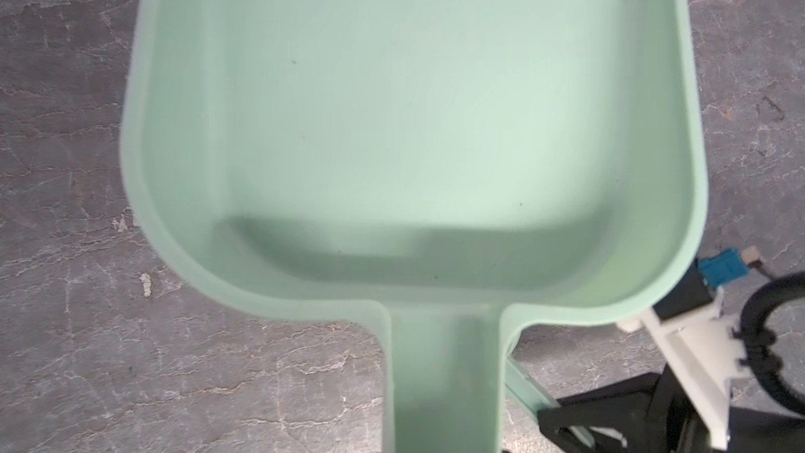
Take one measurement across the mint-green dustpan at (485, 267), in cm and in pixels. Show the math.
Actual span ≈ 11.7 cm
Edges: (172, 267), (685, 267)
Span in pixels = 685 - 172 = 513 px
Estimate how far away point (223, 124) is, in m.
0.108
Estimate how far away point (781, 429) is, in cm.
18.6
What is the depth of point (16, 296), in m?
0.272
